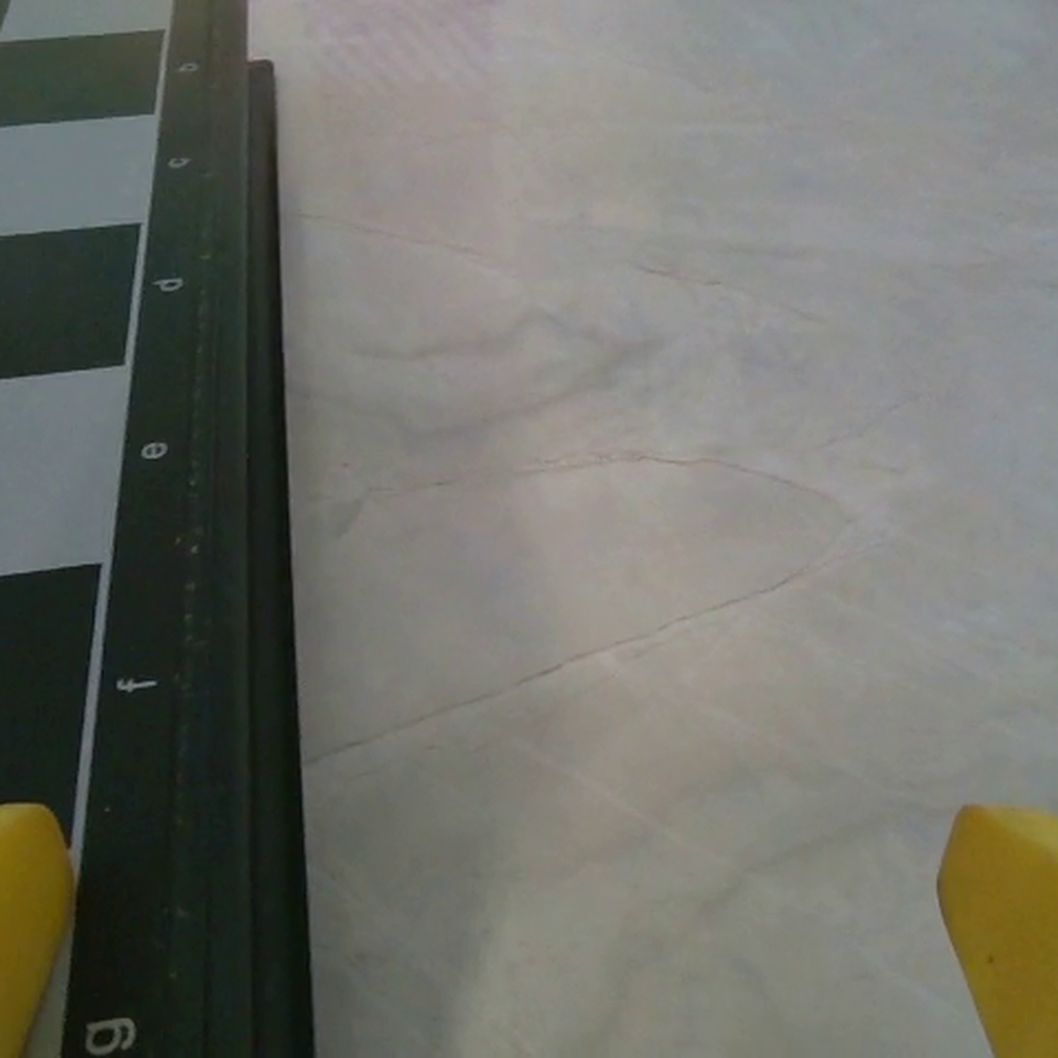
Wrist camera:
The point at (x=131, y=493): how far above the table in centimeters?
4

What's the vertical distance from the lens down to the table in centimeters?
14

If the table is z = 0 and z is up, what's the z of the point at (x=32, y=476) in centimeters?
4

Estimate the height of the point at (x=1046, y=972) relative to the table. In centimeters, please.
5

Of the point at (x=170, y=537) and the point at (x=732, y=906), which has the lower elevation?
point at (x=732, y=906)

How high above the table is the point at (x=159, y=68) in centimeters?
4

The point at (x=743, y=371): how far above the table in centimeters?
0

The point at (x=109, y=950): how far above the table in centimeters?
4

